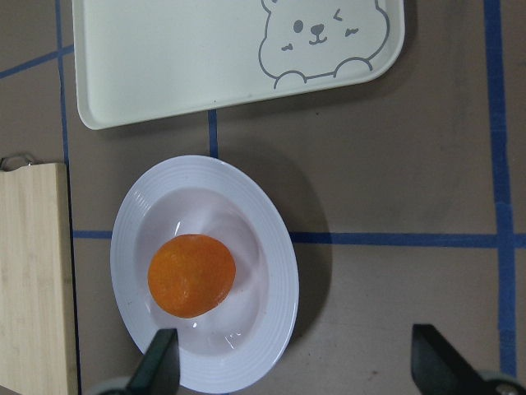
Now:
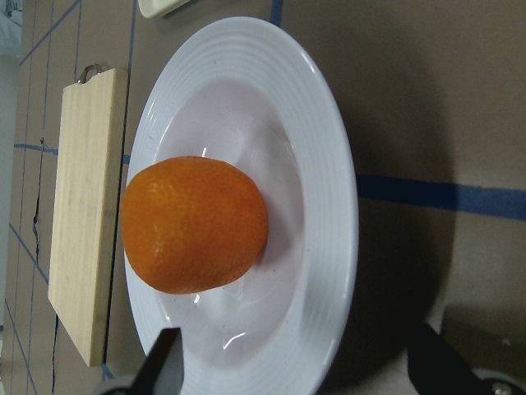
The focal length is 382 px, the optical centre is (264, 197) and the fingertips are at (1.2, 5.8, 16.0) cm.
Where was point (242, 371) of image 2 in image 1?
[241, 349]
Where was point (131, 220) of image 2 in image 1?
[165, 280]
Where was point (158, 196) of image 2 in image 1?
[182, 264]
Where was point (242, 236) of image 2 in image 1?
[227, 276]
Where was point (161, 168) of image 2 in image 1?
[176, 247]
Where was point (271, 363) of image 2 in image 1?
[261, 337]
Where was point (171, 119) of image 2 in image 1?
[147, 209]
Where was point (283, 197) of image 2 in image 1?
[240, 247]
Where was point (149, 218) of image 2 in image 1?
[180, 277]
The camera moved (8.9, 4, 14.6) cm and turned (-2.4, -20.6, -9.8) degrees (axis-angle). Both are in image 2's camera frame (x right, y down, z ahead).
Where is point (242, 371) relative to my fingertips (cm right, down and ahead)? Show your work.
In image 1: (241, 349)
Lens distortion: small
With the camera's turn undone = (241, 349) rotated by (2.4, 20.6, 9.8) degrees = (355, 341)
Disparity in x = 355 - 242 = 113 px
Pixels from centre = 355 - 264 = 91 px
Depth = (focal length × move right - pixels from centre × move ahead) / disparity = (382 × 8.9 - 91 × 14.6) / 113 = (3399.8 - 1328.6) / 113 = 2071.2 / 113 = 18.3 cm
Right of the camera = (x - centre x) × depth / focal length = (242 - 264) × 18.3 / 382 = -1.1 cm
Down from the camera = (y - centre y) × depth / focal length = (371 - 197) × 18.3 / 382 = 8.3 cm
From the fingertips = (right, down, depth) - fingertips = (-1.1, 8.3, 18.3) - (1.2, 5.8, 16.0) = (-2.3, 2.5, 2.3) cm
Between the fingers? no
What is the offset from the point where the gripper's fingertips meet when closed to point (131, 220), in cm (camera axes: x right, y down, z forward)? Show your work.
In image 1: (165, 280)
Lens distortion: small
With the camera's turn undone = (165, 280) rotated by (2.4, 20.6, 9.8) degrees = (293, 255)
Disparity in x = 293 - 131 = 162 px
Pixels from centre = 293 - 264 = 29 px
Depth = (focal length × move right - pixels from centre × move ahead) / disparity = (382 × 8.9 - 29 × 14.6) / 162 = (3399.8 - 423.4) / 162 = 2976.4 / 162 = 18.4 cm
Right of the camera = (x - centre x) × depth / focal length = (131 - 264) × 18.4 / 382 = -6.4 cm
Down from the camera = (y - centre y) × depth / focal length = (220 - 197) × 18.4 / 382 = 1.1 cm
From the fingertips = (right, down, depth) - fingertips = (-6.4, 1.1, 18.4) - (1.2, 5.8, 16.0) = (-7.6, -4.7, 2.4) cm
Between the fingers? no
